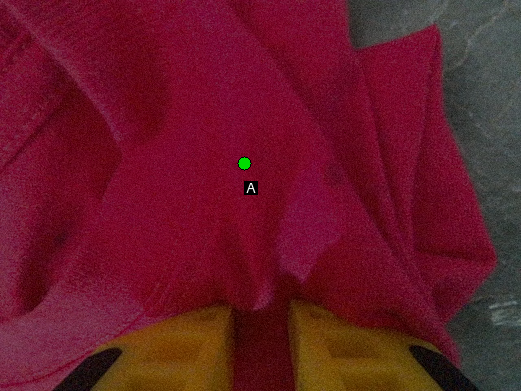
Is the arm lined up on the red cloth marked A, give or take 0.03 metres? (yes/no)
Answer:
no
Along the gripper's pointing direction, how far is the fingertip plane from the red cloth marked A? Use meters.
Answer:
about 0.006 metres
